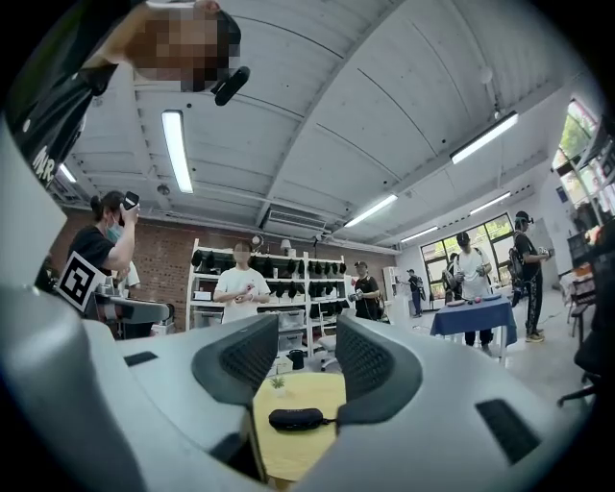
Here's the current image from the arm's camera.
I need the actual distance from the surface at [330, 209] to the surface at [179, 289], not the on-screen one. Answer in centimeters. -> 348.6 centimeters
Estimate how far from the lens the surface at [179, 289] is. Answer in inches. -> 84.4 inches
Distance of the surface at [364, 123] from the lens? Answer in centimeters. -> 136.7 centimeters
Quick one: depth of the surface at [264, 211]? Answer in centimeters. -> 276.0 centimeters
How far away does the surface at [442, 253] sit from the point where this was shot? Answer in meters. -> 4.100 meters
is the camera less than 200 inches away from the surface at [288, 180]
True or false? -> true
